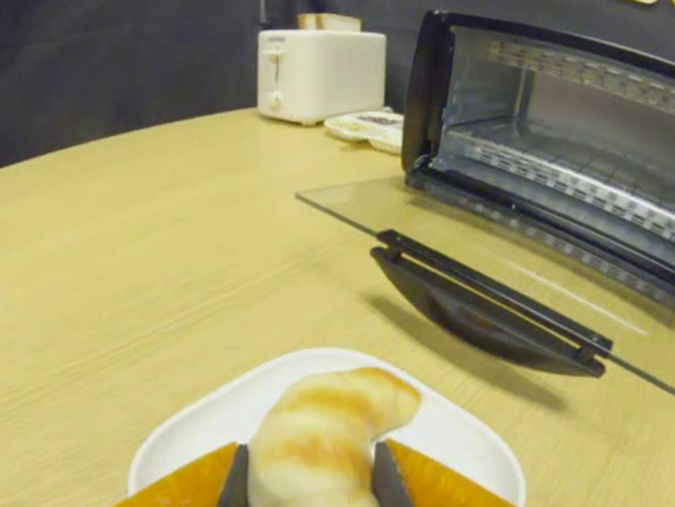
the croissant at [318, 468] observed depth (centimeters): 11.7
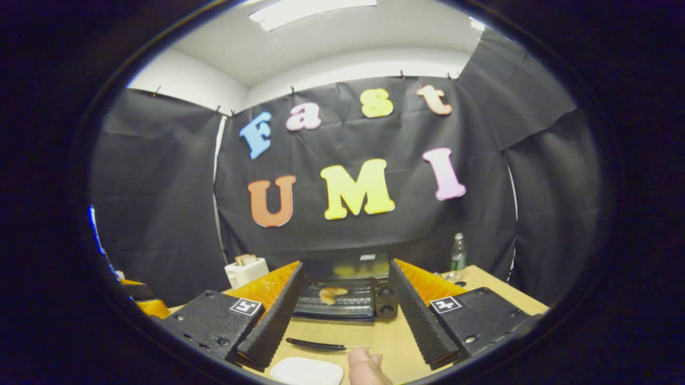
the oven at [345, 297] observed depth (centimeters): 52.7
